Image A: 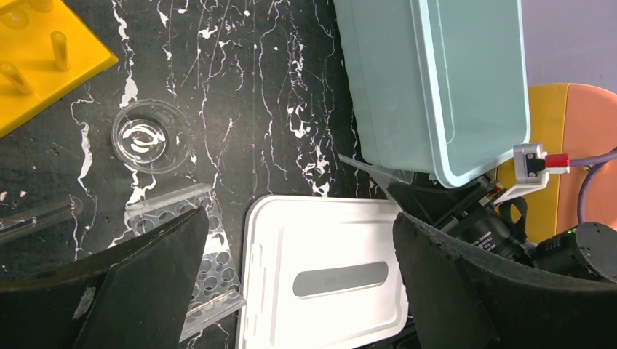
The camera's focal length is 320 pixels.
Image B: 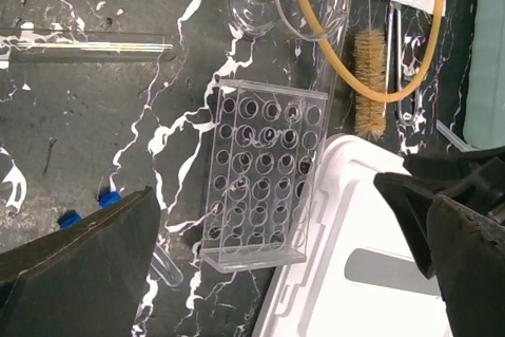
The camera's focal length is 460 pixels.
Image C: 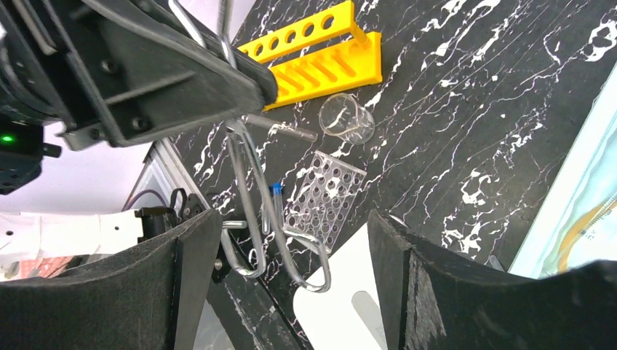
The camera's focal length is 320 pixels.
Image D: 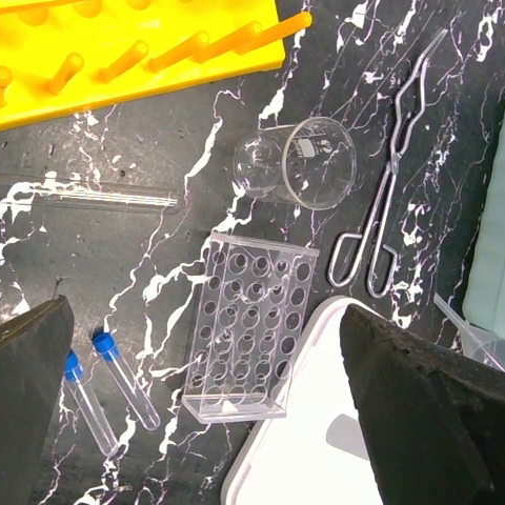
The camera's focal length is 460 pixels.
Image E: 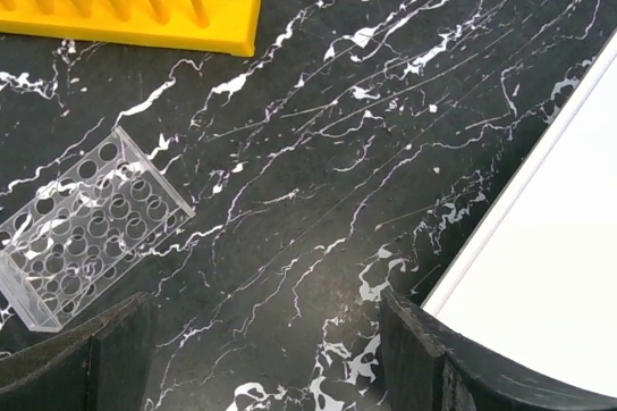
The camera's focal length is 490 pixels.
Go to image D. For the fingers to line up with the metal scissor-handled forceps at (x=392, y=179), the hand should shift 166 mm to the right.
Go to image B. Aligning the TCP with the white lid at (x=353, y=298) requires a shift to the right.
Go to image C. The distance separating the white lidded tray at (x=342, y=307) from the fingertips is 326 mm.
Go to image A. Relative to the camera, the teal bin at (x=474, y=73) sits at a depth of 459 mm.
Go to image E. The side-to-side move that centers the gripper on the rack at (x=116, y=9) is 122 mm to the left.
